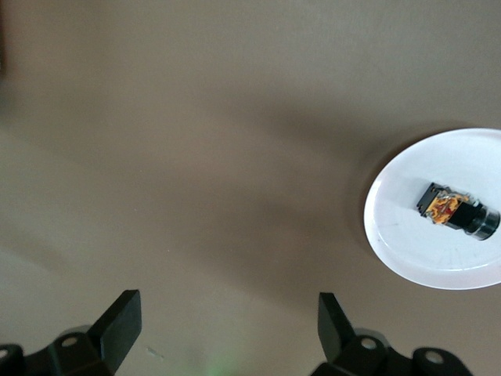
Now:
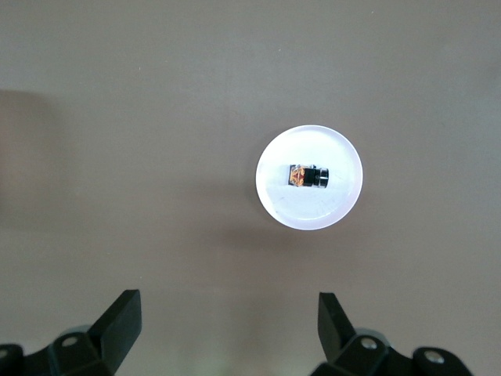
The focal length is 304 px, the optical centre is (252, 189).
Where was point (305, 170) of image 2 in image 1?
[461, 204]
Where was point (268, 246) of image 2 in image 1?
[345, 275]
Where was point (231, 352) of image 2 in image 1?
[250, 362]
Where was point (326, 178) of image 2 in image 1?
[493, 228]
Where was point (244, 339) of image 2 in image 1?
[270, 358]
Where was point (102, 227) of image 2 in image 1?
[133, 176]
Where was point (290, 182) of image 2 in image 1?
[421, 210]
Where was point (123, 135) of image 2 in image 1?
[188, 57]
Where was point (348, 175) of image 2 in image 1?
out of view
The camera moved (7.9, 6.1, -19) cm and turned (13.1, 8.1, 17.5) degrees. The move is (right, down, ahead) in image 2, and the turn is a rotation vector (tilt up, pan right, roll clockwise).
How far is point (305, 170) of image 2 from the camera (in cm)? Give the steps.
Same point in image 1: (461, 204)
Lens distortion: small
With the camera's turn undone = (461, 204) rotated by (-13.1, -8.1, -17.5) degrees = (411, 216)
Disparity in x = 411 - 305 = 106 px
Pixels from centre = 411 - 252 = 159 px
Depth = (focal length × move right - pixels from centre × move ahead) / disparity = (304 × 7.9 - 159 × (-19)) / 106 = (2401.6 - (-3021)) / 106 = 5422.6 / 106 = 51.2 cm
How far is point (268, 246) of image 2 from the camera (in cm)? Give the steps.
Same point in image 1: (345, 275)
Lens distortion: small
With the camera's turn undone = (345, 275) rotated by (-13.1, -8.1, -17.5) degrees = (339, 322)
Disparity in y = 322 - 246 = 76 px
Pixels from centre = 322 - 189 = 133 px
Depth = (focal length × move down - pixels from centre × move ahead) / disparity = (304 × 6.1 - 133 × (-19)) / 76 = (1854.4 - (-2527)) / 76 = 4381.4 / 76 = 57.6 cm
